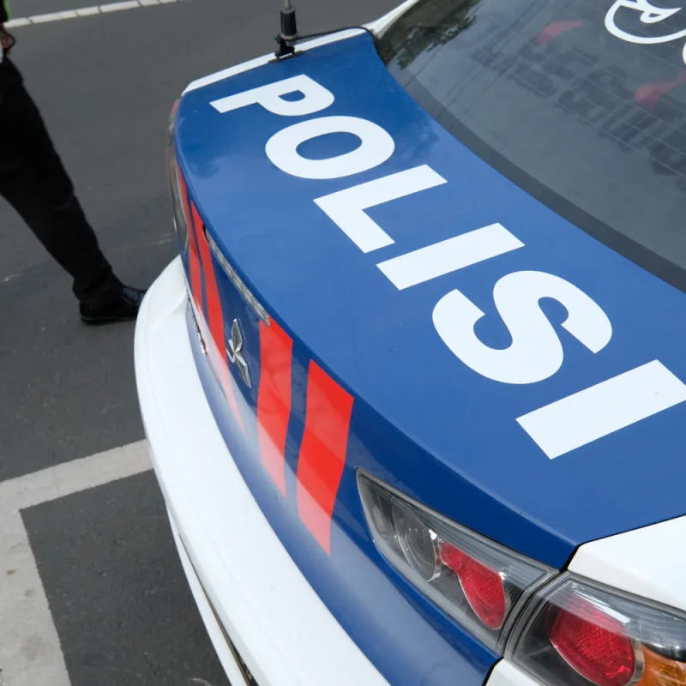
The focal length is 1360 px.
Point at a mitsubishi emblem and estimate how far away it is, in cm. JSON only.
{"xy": [238, 352], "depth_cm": 225.3}
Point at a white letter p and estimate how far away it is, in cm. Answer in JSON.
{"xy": [278, 101], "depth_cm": 258.9}
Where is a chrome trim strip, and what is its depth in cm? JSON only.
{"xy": [237, 280], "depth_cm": 219.0}
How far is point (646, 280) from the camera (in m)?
2.132
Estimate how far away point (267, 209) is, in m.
2.284
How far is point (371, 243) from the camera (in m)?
2.189
